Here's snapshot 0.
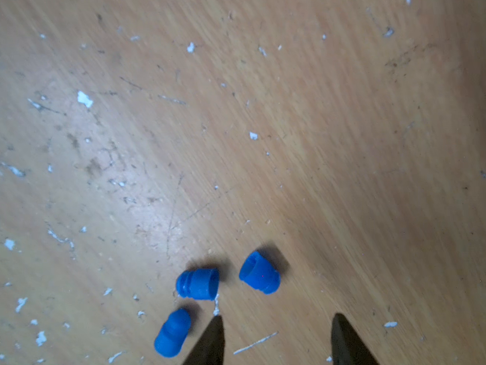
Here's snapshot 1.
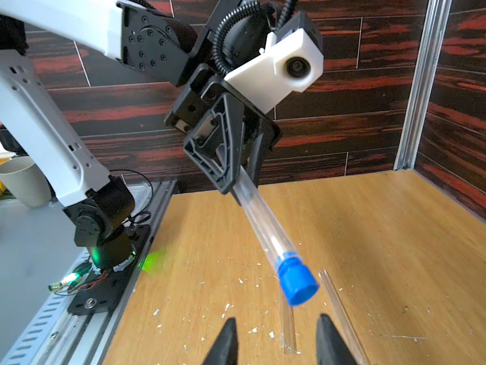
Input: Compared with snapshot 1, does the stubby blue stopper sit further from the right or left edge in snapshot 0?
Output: Right.
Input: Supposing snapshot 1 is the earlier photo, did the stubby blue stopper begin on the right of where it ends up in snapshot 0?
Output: Yes.
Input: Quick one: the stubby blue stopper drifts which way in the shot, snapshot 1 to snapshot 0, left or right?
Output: Left.
